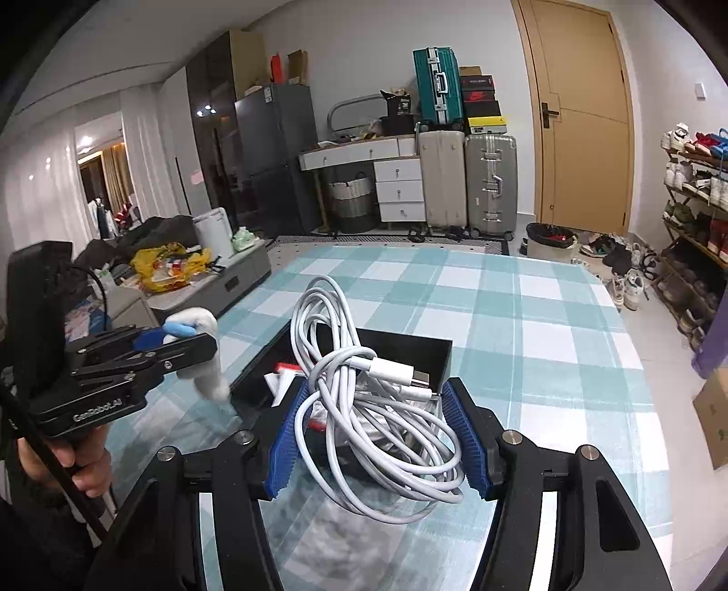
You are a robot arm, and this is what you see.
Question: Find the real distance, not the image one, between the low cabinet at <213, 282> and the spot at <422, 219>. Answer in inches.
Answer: 59.0 inches

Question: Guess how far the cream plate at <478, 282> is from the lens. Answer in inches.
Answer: I can't see the cream plate here.

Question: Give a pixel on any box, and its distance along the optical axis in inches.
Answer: <409, 348>, 10.4 inches

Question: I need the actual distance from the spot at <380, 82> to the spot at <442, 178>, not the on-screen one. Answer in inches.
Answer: 42.0 inches

